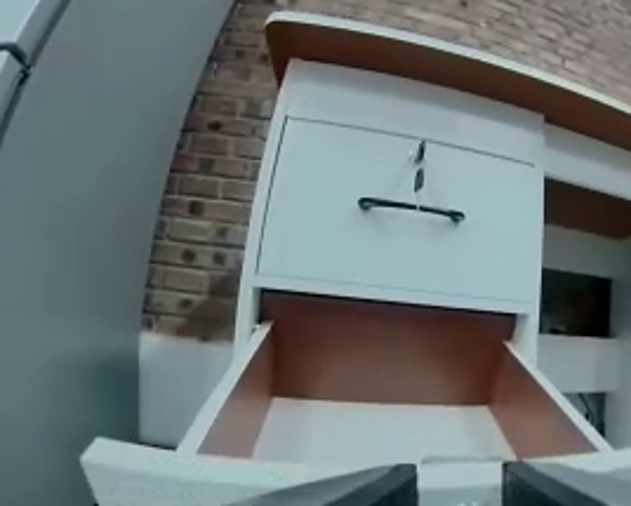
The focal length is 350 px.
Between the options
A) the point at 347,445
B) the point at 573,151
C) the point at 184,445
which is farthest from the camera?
the point at 573,151

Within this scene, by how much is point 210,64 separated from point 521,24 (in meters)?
1.052

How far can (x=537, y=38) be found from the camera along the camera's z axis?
1022 mm

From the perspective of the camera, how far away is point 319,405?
16.22 inches

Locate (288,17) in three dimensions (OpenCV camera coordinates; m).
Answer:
(-0.043, -0.246, 0.359)

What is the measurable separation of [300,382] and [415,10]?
1196 mm

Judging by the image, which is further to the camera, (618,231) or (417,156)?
(618,231)

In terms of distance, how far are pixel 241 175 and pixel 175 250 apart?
252 mm

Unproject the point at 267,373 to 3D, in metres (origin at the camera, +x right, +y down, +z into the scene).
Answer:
(-0.056, 0.127, 0.387)

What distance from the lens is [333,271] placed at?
1.208 feet

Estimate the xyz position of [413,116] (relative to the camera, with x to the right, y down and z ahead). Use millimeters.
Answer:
(105, -161, 393)

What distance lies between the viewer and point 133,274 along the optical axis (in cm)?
81.5

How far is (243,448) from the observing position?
302 millimetres

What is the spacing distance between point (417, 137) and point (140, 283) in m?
0.727

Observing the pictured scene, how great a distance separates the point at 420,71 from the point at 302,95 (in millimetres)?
137

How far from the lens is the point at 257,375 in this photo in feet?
1.144

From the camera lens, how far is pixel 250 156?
98.1 centimetres

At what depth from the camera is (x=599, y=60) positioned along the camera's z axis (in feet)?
3.294

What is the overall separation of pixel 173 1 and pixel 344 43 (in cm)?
56.8

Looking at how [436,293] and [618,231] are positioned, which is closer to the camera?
[436,293]

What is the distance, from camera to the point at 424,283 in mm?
358

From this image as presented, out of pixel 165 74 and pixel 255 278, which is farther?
pixel 165 74

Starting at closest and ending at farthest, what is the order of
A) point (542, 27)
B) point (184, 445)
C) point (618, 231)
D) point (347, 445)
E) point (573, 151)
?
1. point (184, 445)
2. point (347, 445)
3. point (573, 151)
4. point (618, 231)
5. point (542, 27)
